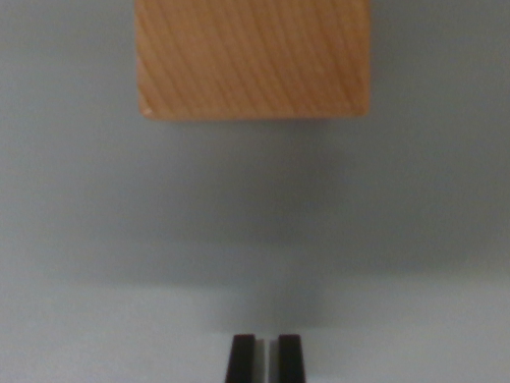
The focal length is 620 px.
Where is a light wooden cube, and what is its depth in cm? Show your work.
Pixel: (251, 0)
Opposite edges: (134, 7), (369, 7)
Size in the image = 369 - 134 = 235 px
True size: about 4.3 cm
Depth = focal length * true size / size in the image = 620 * 4.3 / 235 = 11.3 cm
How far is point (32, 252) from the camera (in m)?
0.157
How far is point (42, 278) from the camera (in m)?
0.157
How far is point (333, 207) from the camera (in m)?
0.161
